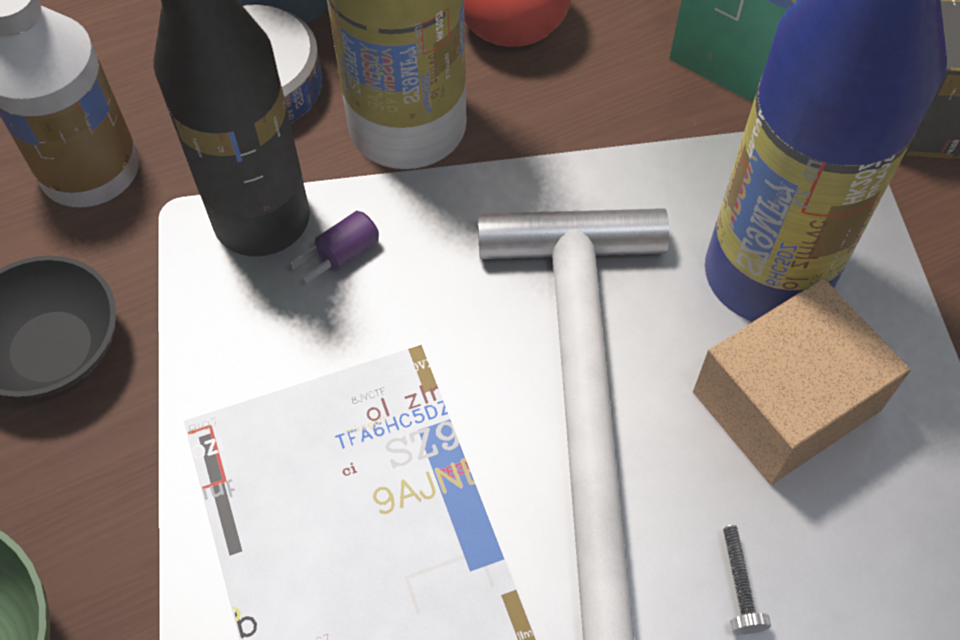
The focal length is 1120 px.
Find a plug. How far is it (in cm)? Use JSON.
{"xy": [341, 243], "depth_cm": 65.3}
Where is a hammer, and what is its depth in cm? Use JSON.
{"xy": [585, 382], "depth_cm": 60.1}
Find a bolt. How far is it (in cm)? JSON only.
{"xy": [743, 588], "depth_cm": 55.8}
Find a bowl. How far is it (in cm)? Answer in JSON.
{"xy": [51, 324], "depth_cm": 64.4}
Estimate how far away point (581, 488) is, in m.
0.574
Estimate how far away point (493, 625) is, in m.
0.551
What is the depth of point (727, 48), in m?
0.706
